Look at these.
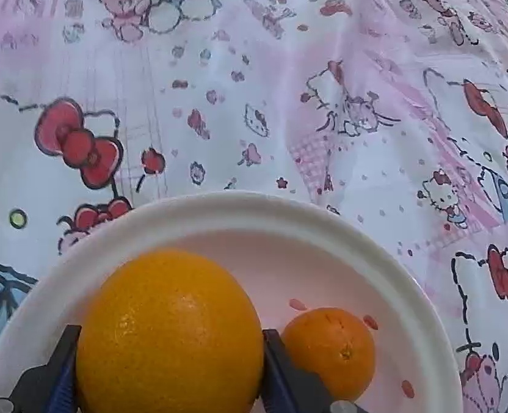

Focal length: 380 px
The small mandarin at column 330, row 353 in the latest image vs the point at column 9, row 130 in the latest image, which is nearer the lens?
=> the small mandarin at column 330, row 353 in the latest image
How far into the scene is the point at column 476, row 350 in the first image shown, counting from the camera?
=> 16.5 centimetres
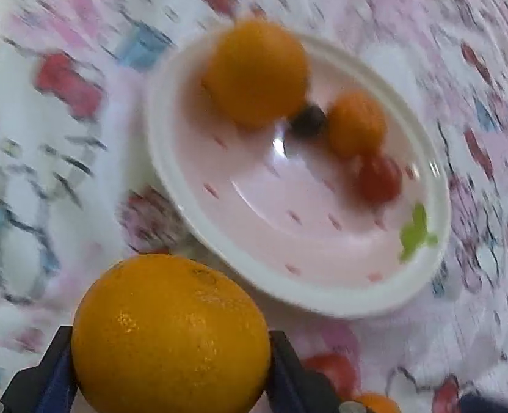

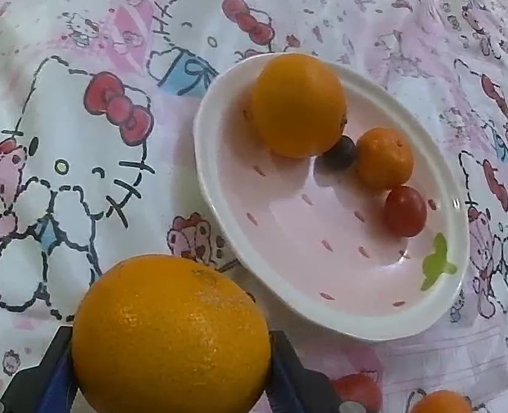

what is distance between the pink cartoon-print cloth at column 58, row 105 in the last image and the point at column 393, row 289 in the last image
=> 21.6 centimetres
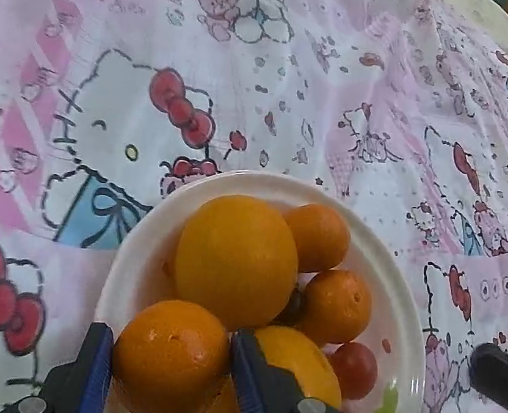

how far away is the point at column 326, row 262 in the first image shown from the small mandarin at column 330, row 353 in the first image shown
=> 4.7 centimetres
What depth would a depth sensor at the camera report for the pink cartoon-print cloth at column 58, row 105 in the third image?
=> 16.9 centimetres
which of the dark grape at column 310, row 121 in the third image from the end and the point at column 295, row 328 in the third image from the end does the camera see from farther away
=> the dark grape at column 310, row 121 in the third image from the end
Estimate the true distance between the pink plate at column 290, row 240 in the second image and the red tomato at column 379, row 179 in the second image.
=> 6.9 centimetres
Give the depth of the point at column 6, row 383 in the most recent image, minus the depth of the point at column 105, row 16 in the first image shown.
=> -11.3 centimetres
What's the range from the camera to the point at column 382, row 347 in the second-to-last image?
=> 20.0 centimetres
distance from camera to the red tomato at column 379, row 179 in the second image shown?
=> 21.9 centimetres
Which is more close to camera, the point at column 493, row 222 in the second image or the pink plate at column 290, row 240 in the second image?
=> the pink plate at column 290, row 240 in the second image
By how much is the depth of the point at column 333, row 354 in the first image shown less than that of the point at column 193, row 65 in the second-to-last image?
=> 10.6 centimetres
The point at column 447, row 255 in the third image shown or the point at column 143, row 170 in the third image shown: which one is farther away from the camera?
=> the point at column 447, row 255 in the third image shown
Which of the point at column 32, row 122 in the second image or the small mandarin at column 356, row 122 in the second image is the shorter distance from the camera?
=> the point at column 32, row 122 in the second image
